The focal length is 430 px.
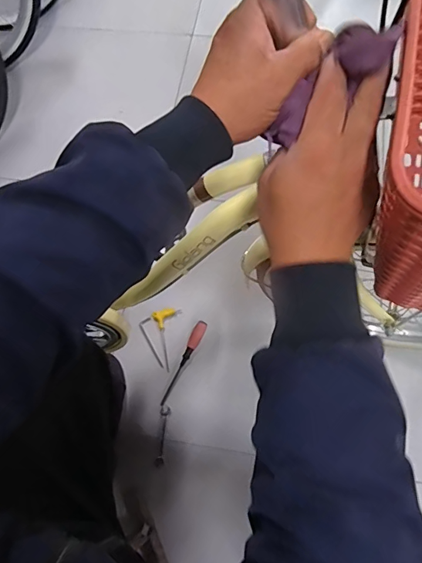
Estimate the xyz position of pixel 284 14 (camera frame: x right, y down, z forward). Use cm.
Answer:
(5.4, -19.6, 31.4)

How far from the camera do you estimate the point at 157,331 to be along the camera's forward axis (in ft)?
3.31

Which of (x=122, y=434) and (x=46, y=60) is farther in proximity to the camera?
(x=46, y=60)

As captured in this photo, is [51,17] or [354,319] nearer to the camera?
[354,319]

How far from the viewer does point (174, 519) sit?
33.68 inches

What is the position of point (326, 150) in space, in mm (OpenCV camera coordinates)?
(79, -90, 294)

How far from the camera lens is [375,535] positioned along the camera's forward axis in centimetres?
27.2

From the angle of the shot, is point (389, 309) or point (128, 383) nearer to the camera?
point (389, 309)

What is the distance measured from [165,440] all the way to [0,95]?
99.4 centimetres

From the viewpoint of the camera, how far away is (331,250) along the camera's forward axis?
313mm

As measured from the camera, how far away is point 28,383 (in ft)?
0.98

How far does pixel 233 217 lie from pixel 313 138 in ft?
0.82

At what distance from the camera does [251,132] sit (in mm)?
341

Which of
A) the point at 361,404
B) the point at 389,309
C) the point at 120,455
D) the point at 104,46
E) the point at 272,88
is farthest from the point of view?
the point at 104,46

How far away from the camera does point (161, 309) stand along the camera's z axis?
1.02 m

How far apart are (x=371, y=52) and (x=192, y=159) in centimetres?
14.6

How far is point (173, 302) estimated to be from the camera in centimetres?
102.4

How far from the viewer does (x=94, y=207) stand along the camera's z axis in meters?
0.30

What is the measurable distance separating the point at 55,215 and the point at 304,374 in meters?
0.20

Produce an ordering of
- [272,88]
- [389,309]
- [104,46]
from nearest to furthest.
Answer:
[272,88] → [389,309] → [104,46]

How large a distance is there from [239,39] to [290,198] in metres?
0.12

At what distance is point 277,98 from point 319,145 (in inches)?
2.29

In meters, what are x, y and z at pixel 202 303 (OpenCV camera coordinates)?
(-0.019, 0.052, 1.008)
